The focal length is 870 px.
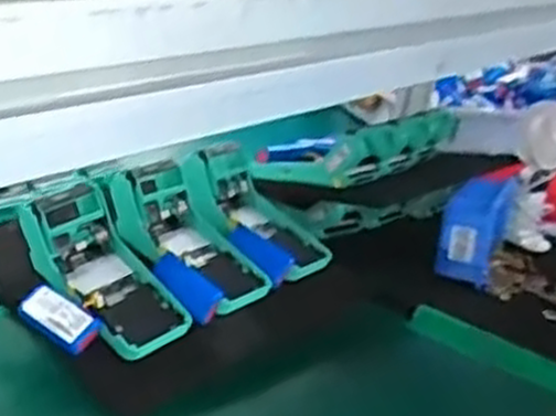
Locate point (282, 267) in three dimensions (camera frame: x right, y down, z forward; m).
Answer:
(0.004, 0.058, 0.853)

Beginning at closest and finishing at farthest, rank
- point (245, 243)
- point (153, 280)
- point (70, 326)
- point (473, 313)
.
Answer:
point (70, 326) < point (153, 280) < point (245, 243) < point (473, 313)

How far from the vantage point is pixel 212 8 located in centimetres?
23.0

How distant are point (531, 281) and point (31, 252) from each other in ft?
1.950

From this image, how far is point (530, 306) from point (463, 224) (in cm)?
11.7

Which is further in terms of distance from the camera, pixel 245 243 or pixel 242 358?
pixel 245 243

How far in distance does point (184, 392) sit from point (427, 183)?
0.920 meters

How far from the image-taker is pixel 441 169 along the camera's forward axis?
152.4cm

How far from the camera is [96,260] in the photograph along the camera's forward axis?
793 mm

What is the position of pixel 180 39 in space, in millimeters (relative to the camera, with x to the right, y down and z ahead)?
(-26, -43, 230)

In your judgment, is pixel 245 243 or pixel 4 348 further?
pixel 245 243

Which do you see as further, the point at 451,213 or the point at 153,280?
the point at 451,213

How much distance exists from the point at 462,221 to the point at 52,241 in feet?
1.581

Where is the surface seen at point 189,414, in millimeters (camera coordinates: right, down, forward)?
(-75, 176, 725)

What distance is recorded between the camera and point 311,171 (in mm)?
1059

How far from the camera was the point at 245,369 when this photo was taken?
74.6cm

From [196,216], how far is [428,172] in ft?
2.453

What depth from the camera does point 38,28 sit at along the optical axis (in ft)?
0.609

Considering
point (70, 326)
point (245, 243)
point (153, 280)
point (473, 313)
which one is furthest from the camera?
point (473, 313)

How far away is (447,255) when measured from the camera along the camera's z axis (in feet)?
3.349

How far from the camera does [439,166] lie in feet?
5.016

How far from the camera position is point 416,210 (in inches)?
50.18

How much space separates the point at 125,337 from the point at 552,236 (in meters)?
0.682
